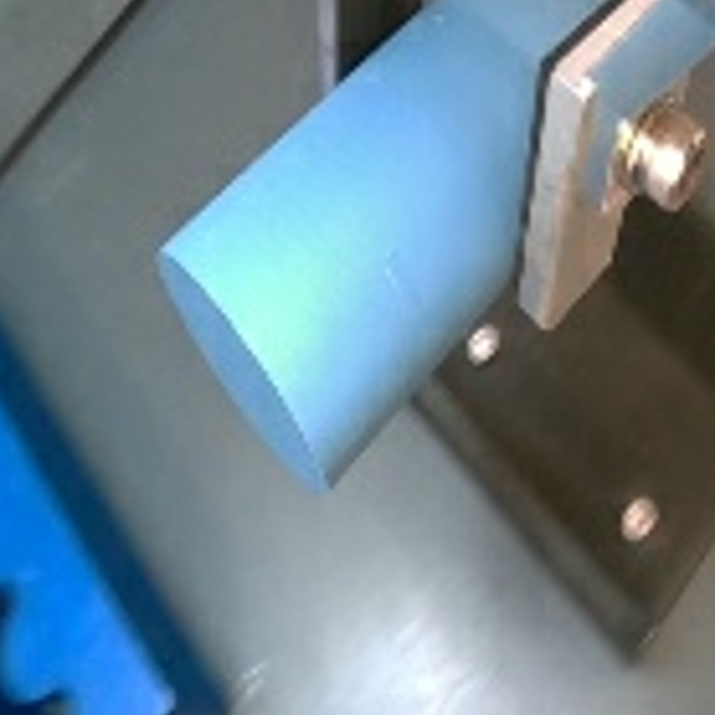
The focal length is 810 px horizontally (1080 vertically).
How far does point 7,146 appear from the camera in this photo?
15.84 inches

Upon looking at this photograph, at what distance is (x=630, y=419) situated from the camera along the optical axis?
0.957 feet

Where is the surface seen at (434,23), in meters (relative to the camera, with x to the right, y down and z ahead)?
(0.014, -0.046, 0.145)

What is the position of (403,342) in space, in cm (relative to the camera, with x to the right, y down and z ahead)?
(0.8, -0.2, 12.9)

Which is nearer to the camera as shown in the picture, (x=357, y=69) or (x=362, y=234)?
(x=362, y=234)

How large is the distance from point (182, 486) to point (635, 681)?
187 millimetres

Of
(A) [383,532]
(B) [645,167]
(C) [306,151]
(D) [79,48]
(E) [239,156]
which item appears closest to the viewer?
(B) [645,167]

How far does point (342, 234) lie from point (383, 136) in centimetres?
1.6

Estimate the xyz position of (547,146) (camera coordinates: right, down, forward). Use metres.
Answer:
(0.028, -0.024, 0.118)

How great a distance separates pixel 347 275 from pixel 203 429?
9.14 inches

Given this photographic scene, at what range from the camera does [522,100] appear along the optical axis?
136 mm

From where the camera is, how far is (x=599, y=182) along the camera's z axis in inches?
4.61

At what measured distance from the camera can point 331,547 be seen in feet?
1.04

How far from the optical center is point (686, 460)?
11.15 inches

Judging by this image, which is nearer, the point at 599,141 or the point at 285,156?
the point at 599,141

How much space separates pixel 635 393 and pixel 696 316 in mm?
31

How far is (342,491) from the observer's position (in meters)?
0.32

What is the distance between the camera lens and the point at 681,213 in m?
0.28

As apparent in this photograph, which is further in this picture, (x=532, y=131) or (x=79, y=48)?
(x=79, y=48)

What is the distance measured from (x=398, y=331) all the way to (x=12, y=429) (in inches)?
9.02

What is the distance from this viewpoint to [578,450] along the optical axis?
294 mm

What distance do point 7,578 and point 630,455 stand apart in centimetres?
22.7

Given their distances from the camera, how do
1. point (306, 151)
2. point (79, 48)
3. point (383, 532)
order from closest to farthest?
1. point (306, 151)
2. point (383, 532)
3. point (79, 48)
